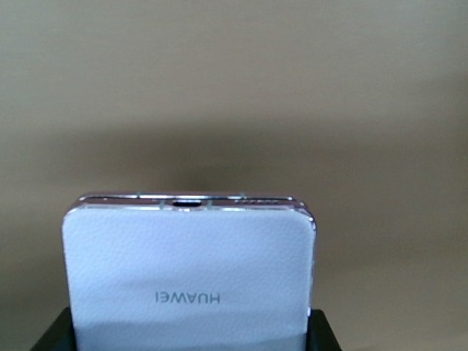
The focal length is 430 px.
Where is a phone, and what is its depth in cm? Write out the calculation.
Location: (190, 284)
Endpoints: (71, 307), (308, 307)
Size in the image = 308 − 71 = 237 px
True size ≈ 7.4 cm
Depth = focal length × true size ÷ size in the image = 430 × 7.4 ÷ 237 = 13.4 cm
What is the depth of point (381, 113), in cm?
28.0
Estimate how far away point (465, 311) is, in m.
0.337
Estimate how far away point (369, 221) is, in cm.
29.6
